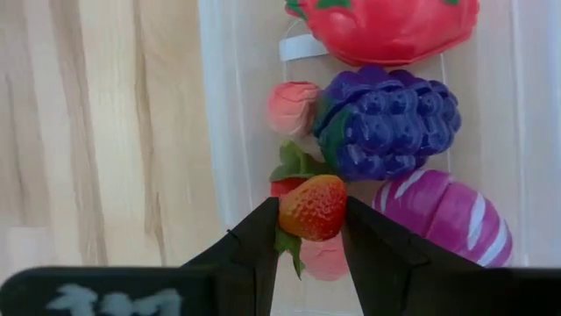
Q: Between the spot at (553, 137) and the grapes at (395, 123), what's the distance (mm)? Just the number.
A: 89
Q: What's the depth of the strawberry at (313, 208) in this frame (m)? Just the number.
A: 0.089
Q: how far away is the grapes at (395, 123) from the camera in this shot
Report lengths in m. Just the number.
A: 0.104
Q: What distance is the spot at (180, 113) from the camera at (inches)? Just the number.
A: 6.9
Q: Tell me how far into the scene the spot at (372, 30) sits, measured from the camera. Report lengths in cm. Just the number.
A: 10.5
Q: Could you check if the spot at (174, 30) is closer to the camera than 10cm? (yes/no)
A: No
